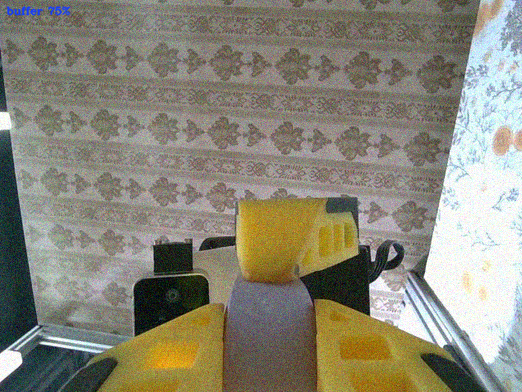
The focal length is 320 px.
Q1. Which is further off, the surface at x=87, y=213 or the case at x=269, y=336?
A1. The surface at x=87, y=213 is deeper.

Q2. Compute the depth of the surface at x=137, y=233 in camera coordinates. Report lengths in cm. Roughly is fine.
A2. About 77 cm.

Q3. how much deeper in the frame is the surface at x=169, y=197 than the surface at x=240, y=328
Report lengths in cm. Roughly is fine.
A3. I'd say 66 cm.

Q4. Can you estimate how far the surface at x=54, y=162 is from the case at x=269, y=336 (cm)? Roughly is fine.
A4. Around 84 cm, point to point.

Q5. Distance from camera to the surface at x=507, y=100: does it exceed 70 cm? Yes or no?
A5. no

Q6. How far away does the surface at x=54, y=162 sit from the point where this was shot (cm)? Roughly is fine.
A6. Roughly 75 cm.

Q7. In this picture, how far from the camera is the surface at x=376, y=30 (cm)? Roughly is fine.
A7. 60 cm.

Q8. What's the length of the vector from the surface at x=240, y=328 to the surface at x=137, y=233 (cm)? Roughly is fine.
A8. Best guess: 75 cm.

